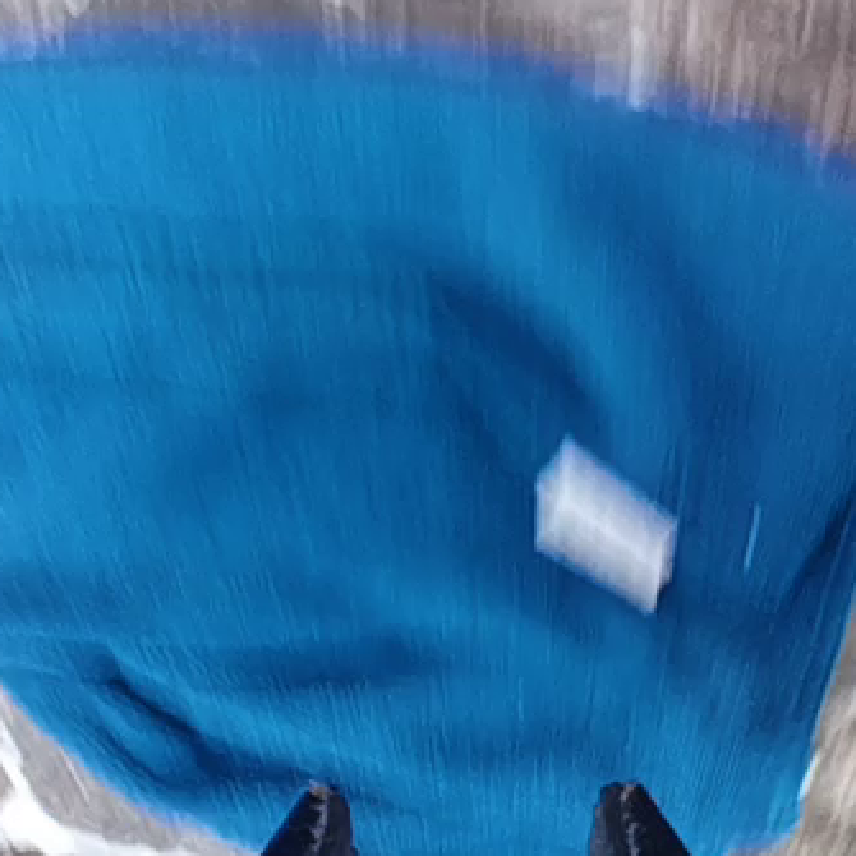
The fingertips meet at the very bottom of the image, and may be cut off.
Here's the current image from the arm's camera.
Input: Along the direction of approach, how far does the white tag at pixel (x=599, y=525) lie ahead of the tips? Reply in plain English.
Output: The white tag at pixel (x=599, y=525): 6.6 cm.
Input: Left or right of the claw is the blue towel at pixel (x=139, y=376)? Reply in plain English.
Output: Left, judging by the image.
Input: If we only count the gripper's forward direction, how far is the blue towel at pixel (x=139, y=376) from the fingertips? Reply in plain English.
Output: Estimated 8.5 cm.
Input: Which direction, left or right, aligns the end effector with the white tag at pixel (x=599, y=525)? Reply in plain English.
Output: It's right for the white tag at pixel (x=599, y=525).
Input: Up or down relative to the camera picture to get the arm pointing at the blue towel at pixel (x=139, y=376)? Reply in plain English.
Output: Nudge it up.
